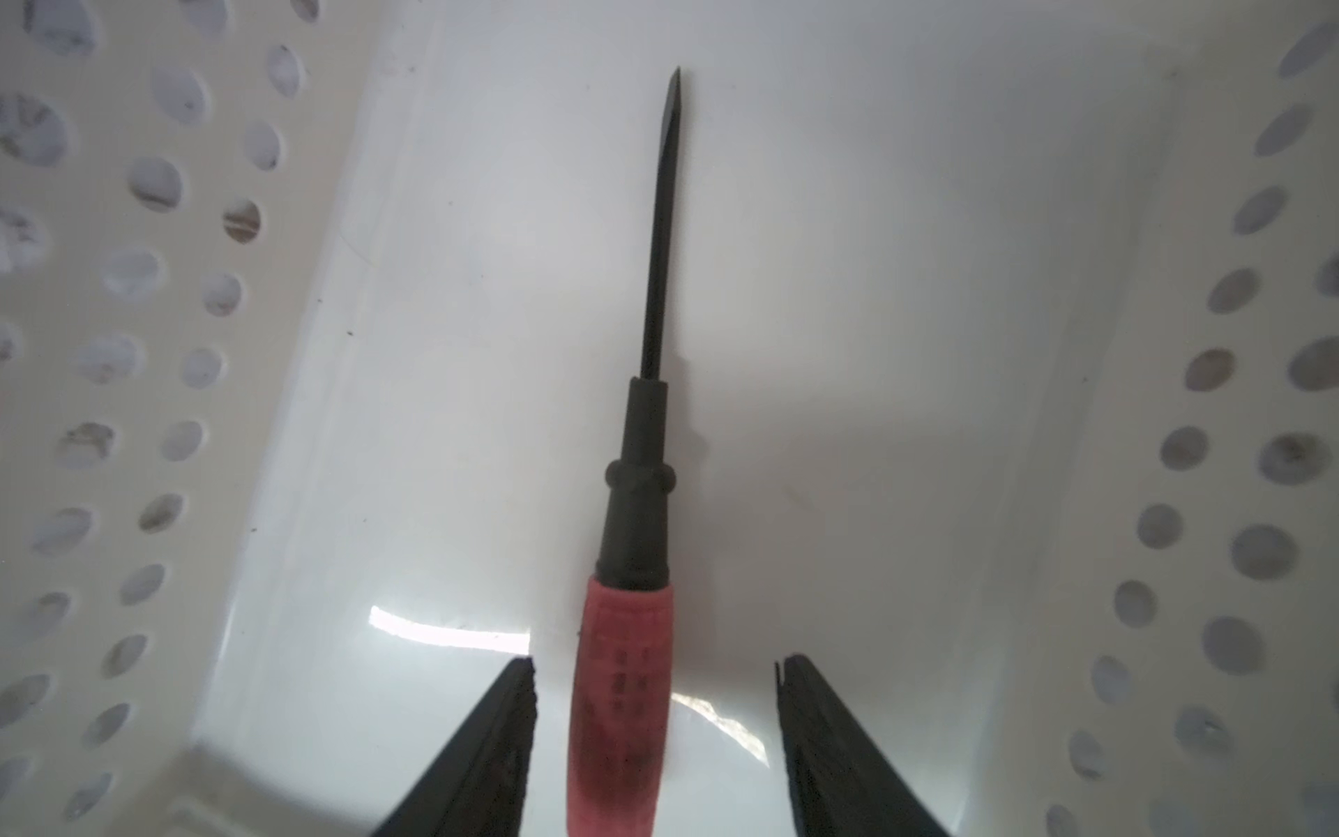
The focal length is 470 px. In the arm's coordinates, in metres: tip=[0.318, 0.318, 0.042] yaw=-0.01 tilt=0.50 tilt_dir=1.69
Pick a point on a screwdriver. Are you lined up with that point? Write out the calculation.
Screwdriver: at (630, 579)
Going straight down, the gripper lands at: (653, 682)
Gap right in the image ≈ -0.005 m
Gap up in the image ≈ 0.018 m
Image right, in the arm's axes = (cos(yaw), sin(yaw)) = (cos(-0.01), sin(-0.01)) = (1.000, -0.010)
Image up, in the arm's axes = (-sin(yaw), cos(yaw)) = (0.010, 1.000)
Move = gap right * image right + gap up * image up = -0.005 * (1.000, -0.010) + 0.018 * (0.010, 1.000) = (-0.005, 0.018) m
Goal = tip + move = (0.318, 0.318) + (-0.005, 0.018) = (0.313, 0.336) m
Length of the move = sqrt((-0.005)^2 + 0.018^2) = 0.019 m
Lined up (within 0.02 m)? 0.019 < 0.02, so yes
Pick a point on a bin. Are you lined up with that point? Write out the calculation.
Bin: at (145, 363)
Going straight down, the gripper lands at: (653, 682)
Gap right in the image ≈ -0.094 m
Gap up in the image ≈ 0.059 m
Image right, in the arm's axes = (cos(yaw), sin(yaw)) = (cos(-0.01), sin(-0.01)) = (1.000, -0.010)
Image up, in the arm's axes = (-sin(yaw), cos(yaw)) = (0.010, 1.000)
Move = gap right * image right + gap up * image up = -0.094 * (1.000, -0.010) + 0.059 * (0.010, 1.000) = (-0.093, 0.060) m
Goal = tip + move = (0.318, 0.318) + (-0.093, 0.060) = (0.225, 0.378) m
Length of the move = sqrt((-0.093)^2 + 0.060^2) = 0.111 m
Lined up (within 0.02 m)? 0.111 >= 0.02, so no
